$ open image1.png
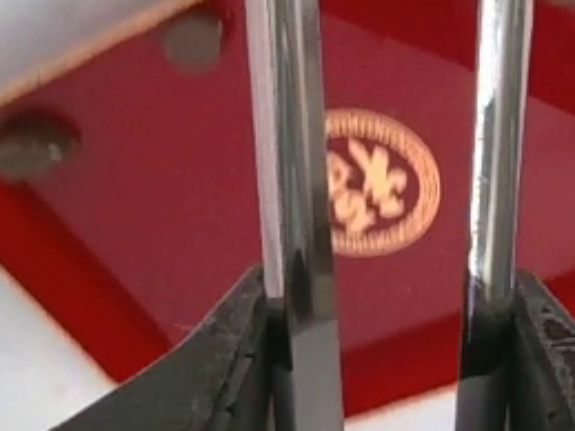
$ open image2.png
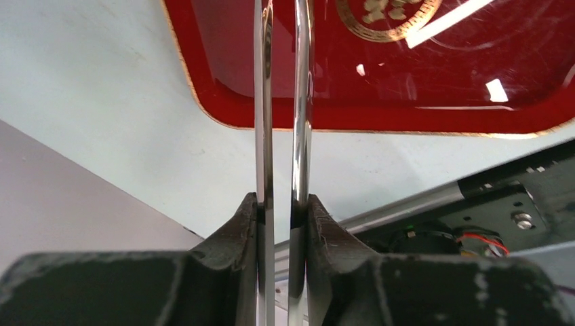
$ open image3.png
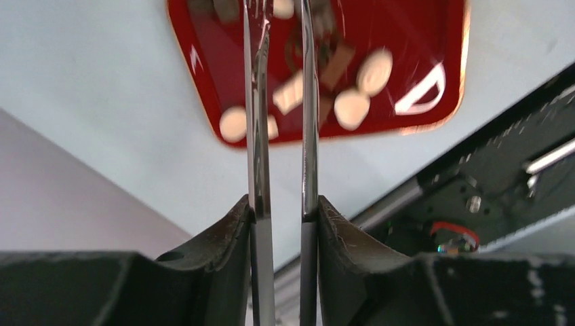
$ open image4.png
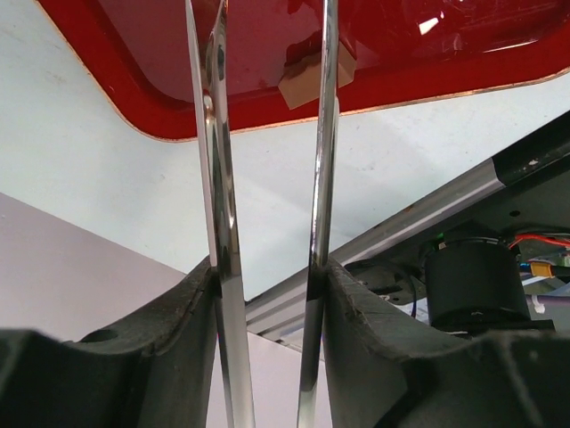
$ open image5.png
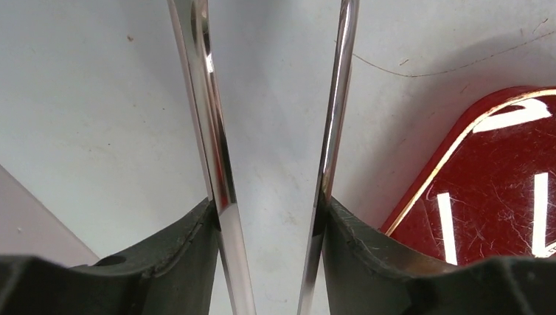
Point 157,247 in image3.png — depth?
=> 47.4 centimeters.
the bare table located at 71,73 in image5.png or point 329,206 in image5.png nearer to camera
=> Point 329,206 in image5.png.
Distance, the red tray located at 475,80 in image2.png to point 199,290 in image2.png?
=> 20.3 centimeters.
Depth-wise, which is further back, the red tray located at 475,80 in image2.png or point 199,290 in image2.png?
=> The red tray located at 475,80 in image2.png.
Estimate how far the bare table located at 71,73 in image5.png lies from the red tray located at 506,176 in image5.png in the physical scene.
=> 22.3 centimeters.
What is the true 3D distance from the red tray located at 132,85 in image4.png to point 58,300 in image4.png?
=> 28.0 centimeters.
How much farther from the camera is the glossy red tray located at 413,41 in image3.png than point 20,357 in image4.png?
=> 21.5 centimeters.
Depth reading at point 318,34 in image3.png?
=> 24.3 centimeters.
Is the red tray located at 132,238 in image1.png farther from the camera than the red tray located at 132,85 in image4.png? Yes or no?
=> Yes.
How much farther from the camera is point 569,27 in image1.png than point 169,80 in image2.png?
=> 4.8 centimeters.
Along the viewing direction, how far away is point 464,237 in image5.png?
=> 18.1 centimeters.
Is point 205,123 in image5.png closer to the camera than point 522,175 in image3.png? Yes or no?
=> Yes.
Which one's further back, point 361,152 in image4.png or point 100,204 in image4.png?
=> Point 100,204 in image4.png.
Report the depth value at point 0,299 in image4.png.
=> 36.5 centimeters.
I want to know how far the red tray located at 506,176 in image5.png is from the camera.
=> 15.3 centimeters.
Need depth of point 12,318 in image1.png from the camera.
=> 38.5 centimeters.
